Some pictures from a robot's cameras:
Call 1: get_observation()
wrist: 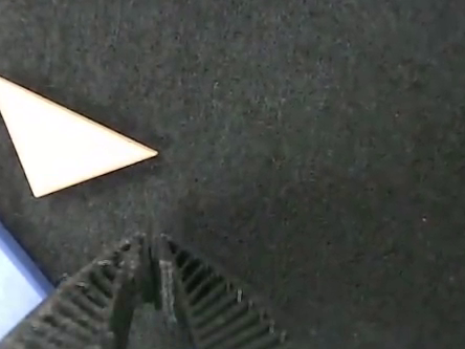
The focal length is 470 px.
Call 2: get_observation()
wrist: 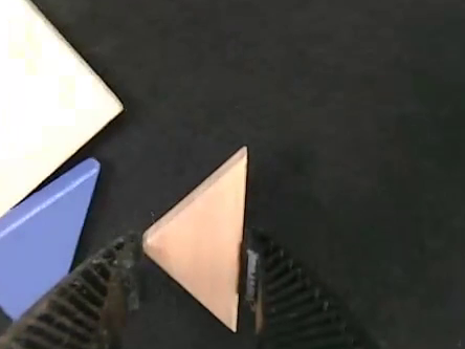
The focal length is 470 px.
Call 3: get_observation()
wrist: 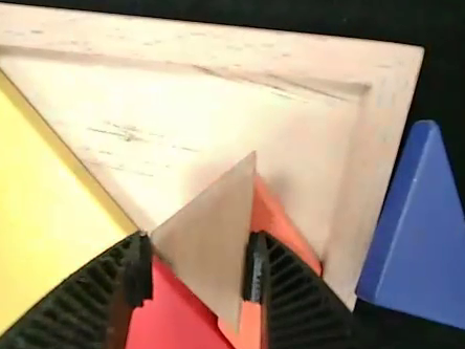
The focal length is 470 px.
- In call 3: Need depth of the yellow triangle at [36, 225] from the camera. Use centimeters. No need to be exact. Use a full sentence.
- The photo places the yellow triangle at [36, 225] at a depth of 14cm.
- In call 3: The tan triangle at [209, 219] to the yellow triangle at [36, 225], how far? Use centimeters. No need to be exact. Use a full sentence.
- The tan triangle at [209, 219] and the yellow triangle at [36, 225] sit about 6cm from each other.
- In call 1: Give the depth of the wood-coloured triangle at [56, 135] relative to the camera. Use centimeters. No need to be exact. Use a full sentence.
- The camera is separated from the wood-coloured triangle at [56, 135] by 13cm.
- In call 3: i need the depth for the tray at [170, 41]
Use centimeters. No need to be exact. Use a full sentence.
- The z-distance from the camera to the tray at [170, 41] is 12cm.
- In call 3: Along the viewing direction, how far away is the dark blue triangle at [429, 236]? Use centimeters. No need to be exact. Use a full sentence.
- The dark blue triangle at [429, 236] has a depth from the camera of 13cm.
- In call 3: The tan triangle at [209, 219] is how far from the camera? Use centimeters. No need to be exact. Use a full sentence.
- From the lens, the tan triangle at [209, 219] is about 11cm away.
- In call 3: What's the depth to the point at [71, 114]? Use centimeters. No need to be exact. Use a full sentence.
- The point at [71, 114] lies at roughly 13cm from the camera.
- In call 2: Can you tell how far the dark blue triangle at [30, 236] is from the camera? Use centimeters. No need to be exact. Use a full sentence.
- The photo places the dark blue triangle at [30, 236] at a depth of 14cm.
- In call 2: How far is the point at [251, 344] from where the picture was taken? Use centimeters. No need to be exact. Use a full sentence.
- The camera is separated from the point at [251, 344] by 18cm.
